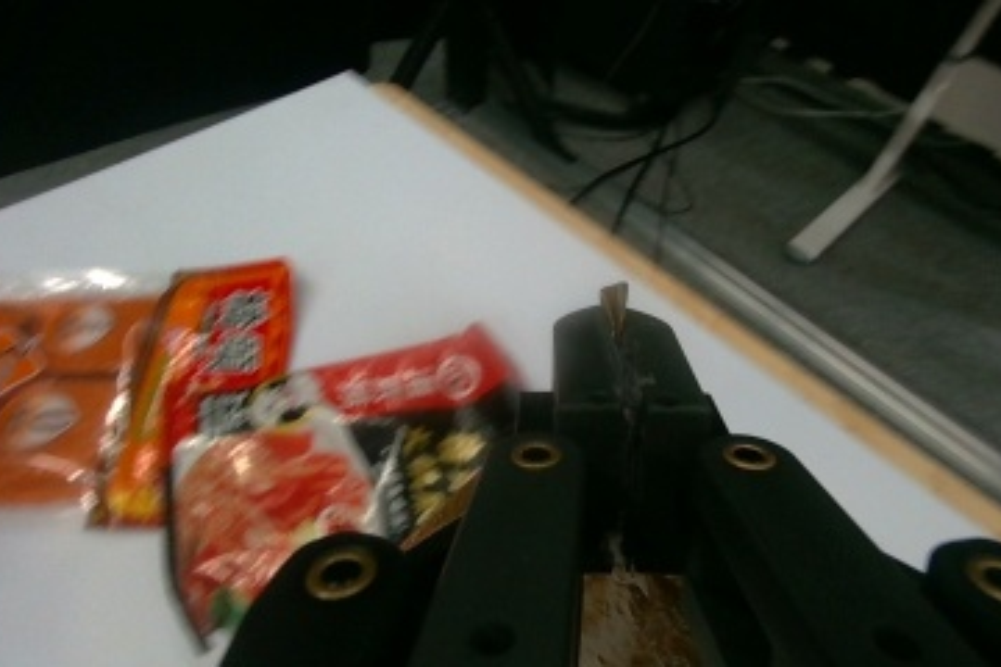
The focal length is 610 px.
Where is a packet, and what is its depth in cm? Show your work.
Pixel: (348, 451)
Opposite edges: (169, 543), (515, 376)
Size in the image = √((515 - 169)² + (543 - 376)²) = 384 px
Physical size ≈ 20.5 cm
Depth = focal length × physical size / size in the image = 610 × 20.5 / 384 = 32.6 cm
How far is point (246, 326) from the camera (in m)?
0.41
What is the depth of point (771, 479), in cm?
6.9
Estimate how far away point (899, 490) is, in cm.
39.6
